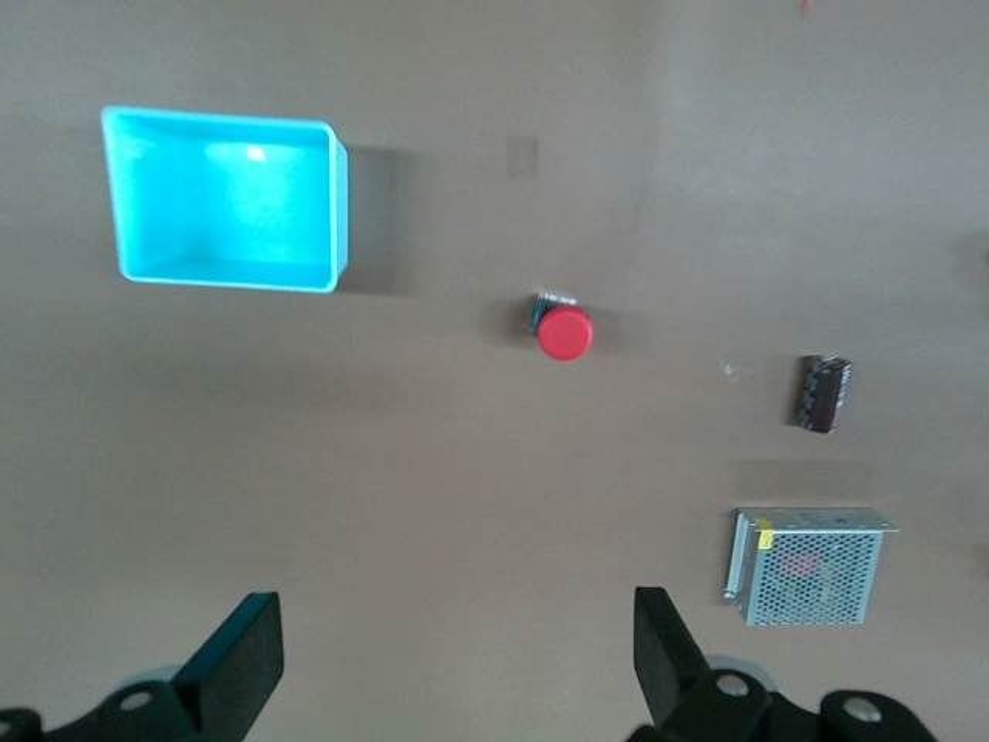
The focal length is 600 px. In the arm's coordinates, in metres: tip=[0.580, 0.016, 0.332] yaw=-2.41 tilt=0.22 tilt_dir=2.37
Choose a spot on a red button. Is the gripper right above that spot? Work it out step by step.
Red button: at (564, 333)
Going straight down, the gripper lands at: (479, 328)
Error right in the picture ≈ 0.062 m
Error up in the picture ≈ 0.012 m
Picture right, in the arm's axes = (cos(yaw), sin(yaw)) = (cos(-2.41), sin(-2.41)) = (-0.744, -0.668)
Picture up, in the arm's axes = (-sin(yaw), cos(yaw)) = (0.668, -0.744)
Move = error right × picture right + error up × picture up = 0.062 × (-0.744, -0.668) + 0.012 × (0.668, -0.744) = (-0.038, -0.050) m
Goal = tip + move = (0.580, 0.016) + (-0.038, -0.050) = (0.542, -0.034) m
Length of the move = √((-0.038)² + (-0.050)²) = 0.063 m
Lined up (within 0.02 m)? 0.063 ≥ 0.02, so no
